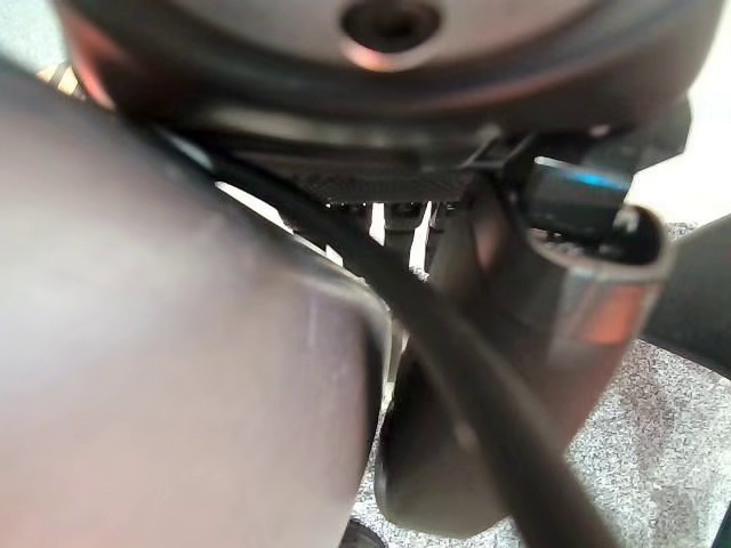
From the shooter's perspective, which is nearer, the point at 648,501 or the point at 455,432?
the point at 455,432

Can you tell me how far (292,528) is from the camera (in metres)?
0.067

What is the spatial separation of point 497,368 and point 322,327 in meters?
0.036

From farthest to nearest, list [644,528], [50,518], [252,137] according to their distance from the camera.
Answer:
[644,528] > [252,137] > [50,518]

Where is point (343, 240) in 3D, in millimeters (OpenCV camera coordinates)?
(-7, -9, 63)

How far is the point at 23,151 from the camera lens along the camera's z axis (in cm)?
3.9

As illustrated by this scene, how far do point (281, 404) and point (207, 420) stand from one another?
0.014 meters

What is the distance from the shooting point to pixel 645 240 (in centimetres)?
5.8

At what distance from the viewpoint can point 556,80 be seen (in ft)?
0.162

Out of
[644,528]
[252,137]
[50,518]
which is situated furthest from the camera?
[644,528]

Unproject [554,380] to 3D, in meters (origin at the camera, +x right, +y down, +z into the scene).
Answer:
(0.030, 0.016, 0.060)

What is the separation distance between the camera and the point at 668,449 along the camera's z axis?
499mm

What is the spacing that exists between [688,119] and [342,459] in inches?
3.67

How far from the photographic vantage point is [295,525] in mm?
67

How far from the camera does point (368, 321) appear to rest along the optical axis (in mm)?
83

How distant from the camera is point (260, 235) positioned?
64 mm

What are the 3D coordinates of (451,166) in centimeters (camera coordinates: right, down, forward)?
(1.2, -2.2, 6.2)

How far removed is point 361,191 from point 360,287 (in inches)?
0.88

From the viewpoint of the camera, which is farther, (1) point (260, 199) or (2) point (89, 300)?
(1) point (260, 199)

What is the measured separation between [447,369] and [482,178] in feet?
0.113

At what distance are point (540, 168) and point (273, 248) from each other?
4.8 centimetres

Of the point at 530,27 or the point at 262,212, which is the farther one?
the point at 262,212

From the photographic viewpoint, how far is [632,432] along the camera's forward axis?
1.656 feet
